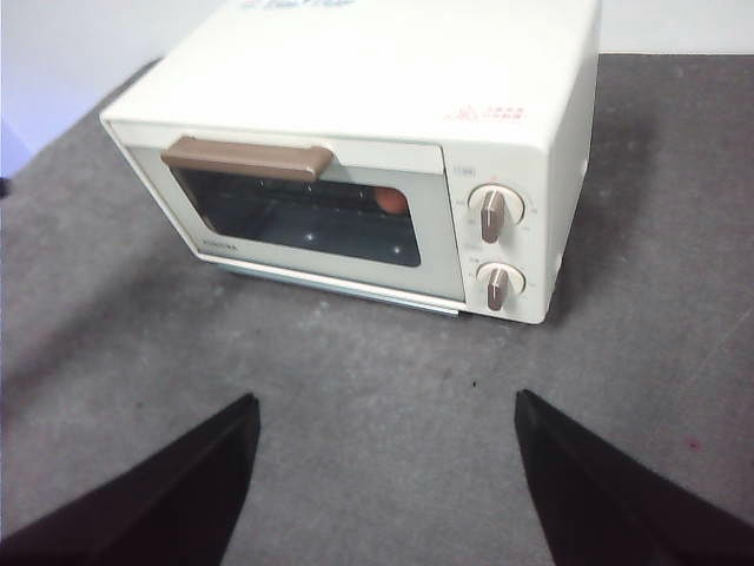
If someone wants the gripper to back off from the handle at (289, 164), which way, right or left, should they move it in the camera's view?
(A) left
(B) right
(B) right
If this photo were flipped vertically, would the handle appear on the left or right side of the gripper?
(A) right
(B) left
(B) left
